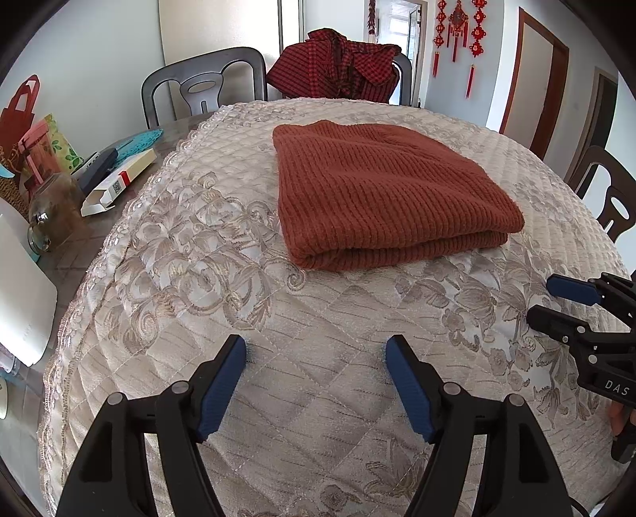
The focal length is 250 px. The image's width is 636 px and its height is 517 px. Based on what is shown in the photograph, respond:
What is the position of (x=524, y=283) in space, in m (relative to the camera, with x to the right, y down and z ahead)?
(0.156, 0.008, 0.132)

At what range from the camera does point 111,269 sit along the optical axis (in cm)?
14.0

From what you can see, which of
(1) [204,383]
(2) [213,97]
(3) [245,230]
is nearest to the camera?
(1) [204,383]

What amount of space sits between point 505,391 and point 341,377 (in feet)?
0.298

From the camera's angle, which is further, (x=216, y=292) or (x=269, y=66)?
(x=269, y=66)

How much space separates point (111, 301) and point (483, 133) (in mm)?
659

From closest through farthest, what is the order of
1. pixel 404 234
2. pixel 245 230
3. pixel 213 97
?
pixel 404 234 < pixel 245 230 < pixel 213 97

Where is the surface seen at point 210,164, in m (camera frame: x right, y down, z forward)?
(-0.113, -0.119, 0.234)

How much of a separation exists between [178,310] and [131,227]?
0.372 feet

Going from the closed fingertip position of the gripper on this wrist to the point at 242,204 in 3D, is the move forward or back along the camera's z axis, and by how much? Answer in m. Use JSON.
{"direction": "forward", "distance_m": 0.052}

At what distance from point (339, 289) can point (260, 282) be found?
0.145 feet

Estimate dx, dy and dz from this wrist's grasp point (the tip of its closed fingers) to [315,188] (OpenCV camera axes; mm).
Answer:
(1, -82, 0)

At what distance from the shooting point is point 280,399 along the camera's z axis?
9.6 cm

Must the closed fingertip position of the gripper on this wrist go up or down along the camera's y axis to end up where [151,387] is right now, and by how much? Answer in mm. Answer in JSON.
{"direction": "down", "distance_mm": 23}

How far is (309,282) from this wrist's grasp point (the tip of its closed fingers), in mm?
30

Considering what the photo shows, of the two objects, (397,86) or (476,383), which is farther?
(397,86)

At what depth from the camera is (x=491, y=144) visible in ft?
1.100

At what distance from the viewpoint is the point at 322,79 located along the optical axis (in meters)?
0.556

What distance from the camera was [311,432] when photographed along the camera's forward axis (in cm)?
8.6

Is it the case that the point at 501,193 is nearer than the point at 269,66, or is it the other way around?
the point at 501,193

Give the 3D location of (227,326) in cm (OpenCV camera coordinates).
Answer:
(-4.4, 2.7, 11.8)

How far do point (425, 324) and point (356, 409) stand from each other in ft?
0.187

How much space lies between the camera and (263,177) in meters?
0.208

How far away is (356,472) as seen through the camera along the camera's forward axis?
74mm

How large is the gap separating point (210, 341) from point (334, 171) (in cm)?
12.0

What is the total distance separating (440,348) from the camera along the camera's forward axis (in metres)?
0.108

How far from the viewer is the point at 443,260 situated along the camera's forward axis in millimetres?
146
